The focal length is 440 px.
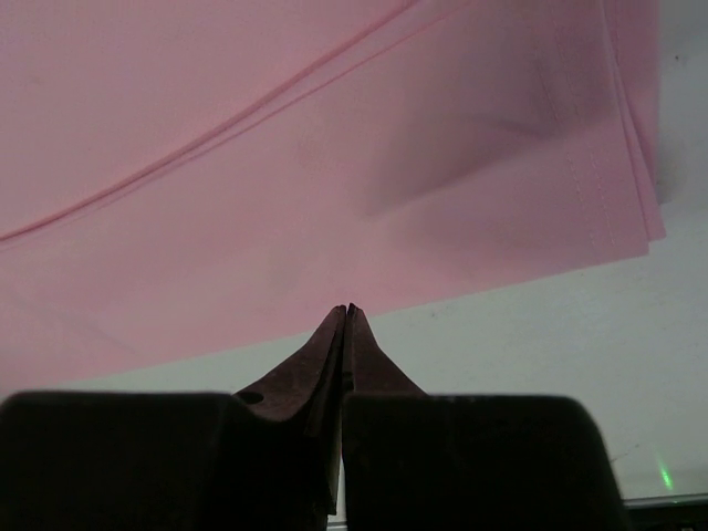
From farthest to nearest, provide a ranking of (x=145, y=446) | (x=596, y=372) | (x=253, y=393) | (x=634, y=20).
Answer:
(x=596, y=372) → (x=634, y=20) → (x=253, y=393) → (x=145, y=446)

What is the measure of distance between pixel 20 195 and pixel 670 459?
0.395 metres

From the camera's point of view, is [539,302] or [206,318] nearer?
[539,302]

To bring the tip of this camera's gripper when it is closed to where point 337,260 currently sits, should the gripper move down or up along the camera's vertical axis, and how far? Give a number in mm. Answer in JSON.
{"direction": "up", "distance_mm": 20}

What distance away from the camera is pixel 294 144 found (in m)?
0.158

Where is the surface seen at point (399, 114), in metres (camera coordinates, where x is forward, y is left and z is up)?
(0.146, -0.012, 0.050)

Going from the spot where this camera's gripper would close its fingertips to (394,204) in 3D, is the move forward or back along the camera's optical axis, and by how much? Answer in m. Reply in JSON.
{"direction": "forward", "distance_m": 0.021}

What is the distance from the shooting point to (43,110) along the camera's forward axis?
0.523ft

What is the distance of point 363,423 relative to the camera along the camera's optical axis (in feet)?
0.106

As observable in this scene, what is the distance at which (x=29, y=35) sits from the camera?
14.2 centimetres

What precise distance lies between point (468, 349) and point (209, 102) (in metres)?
0.166

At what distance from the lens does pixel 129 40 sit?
0.457 ft

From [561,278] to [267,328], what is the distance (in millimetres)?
147

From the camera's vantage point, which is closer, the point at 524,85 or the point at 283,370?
the point at 283,370

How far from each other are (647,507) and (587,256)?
10.79 inches

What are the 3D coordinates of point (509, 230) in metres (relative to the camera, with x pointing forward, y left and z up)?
(0.173, -0.058, 0.013)

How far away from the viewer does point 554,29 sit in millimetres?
124

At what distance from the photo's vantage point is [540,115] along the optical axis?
0.141m

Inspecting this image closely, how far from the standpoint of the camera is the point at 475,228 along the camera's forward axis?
0.174m

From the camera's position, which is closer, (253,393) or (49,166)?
(253,393)

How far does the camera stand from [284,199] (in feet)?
0.574

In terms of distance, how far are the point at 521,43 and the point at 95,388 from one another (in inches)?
12.72

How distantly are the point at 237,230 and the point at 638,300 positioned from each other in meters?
0.179

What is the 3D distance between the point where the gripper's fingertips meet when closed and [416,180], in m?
0.057

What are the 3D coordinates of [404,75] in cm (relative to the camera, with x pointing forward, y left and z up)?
(13.8, -1.3, 6.0)

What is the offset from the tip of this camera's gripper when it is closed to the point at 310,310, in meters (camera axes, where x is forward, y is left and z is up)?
(0.069, 0.021, -0.005)

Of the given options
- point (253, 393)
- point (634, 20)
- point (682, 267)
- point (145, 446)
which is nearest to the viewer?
point (145, 446)
